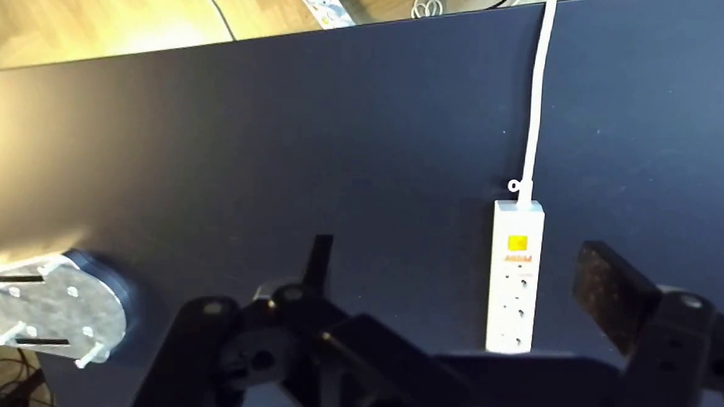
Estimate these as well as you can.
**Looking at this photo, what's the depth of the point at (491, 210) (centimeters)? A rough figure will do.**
53 cm, roughly.

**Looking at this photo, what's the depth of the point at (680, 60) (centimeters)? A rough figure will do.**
44 cm, roughly.

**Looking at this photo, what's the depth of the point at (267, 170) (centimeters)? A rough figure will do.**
57 cm, roughly.

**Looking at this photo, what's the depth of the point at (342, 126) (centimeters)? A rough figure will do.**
53 cm, roughly.

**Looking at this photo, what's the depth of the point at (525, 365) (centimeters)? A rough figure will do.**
9 cm, roughly.

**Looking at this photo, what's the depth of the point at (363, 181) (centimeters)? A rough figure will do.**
55 cm, roughly.

